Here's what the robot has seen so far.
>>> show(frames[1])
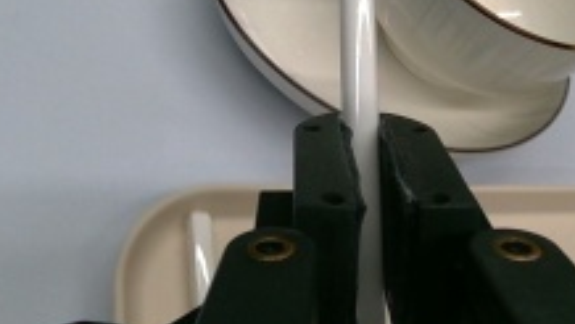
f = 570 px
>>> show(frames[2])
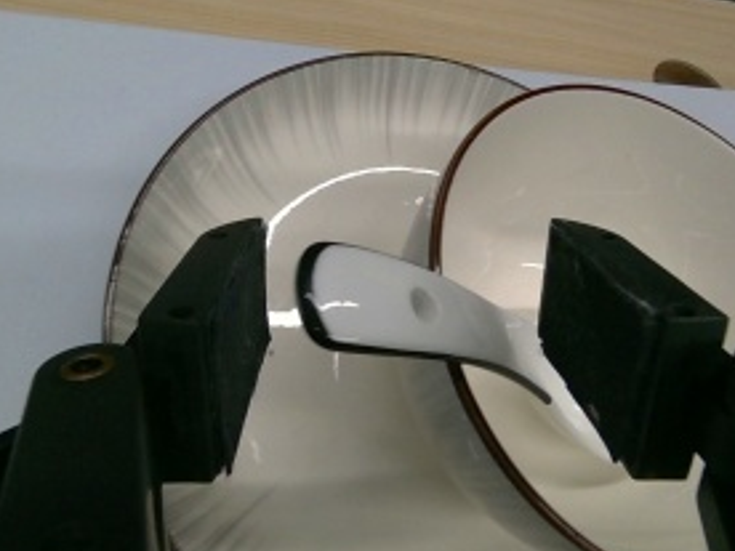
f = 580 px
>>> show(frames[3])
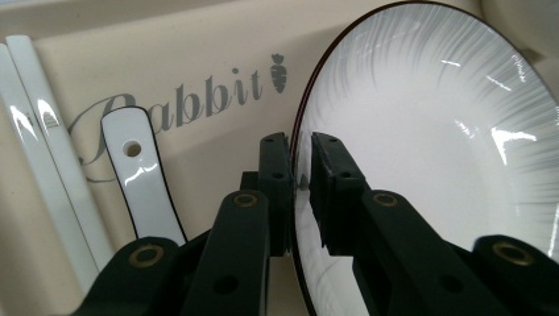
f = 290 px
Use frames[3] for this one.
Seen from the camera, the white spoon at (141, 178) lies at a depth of 11.2 centimeters.
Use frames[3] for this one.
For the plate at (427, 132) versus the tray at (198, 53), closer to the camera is the tray.
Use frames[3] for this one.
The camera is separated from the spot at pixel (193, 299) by 4.8 centimeters.
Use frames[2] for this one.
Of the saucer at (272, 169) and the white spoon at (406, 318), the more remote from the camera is the saucer.
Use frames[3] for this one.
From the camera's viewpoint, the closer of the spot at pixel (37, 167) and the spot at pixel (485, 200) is the spot at pixel (37, 167).
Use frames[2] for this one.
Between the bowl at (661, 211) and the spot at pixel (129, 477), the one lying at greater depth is the bowl at (661, 211).
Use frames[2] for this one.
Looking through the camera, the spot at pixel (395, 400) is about 16.9 centimeters away.
